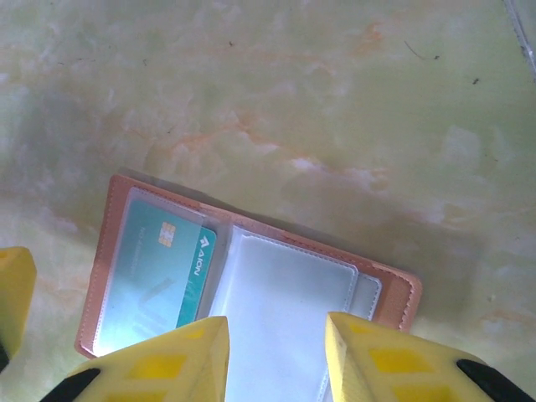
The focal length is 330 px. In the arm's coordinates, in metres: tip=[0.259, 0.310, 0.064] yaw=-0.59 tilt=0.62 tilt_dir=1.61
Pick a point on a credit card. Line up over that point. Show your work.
Credit card: pixel (164, 251)
Where the gripper would land: (320, 292)
Error right in the image ≈ -0.078 m
Error up in the image ≈ 0.016 m
Image right, in the arm's axes = (cos(yaw), sin(yaw)) = (cos(-0.59), sin(-0.59)) = (0.831, -0.556)
Image up, in the arm's axes = (-sin(yaw), cos(yaw)) = (0.556, 0.831)
Move = error right × image right + error up × image up = -0.078 × (0.831, -0.556) + 0.016 × (0.556, 0.831) = (-0.056, 0.057) m
New position = tip + move = (0.259, 0.310) + (-0.056, 0.057) = (0.203, 0.367) m
Distance to move = √((-0.056)² + 0.057²) = 0.080 m
Lined up before moving (within 0.02 m)? 0.080 ≥ 0.02, so no
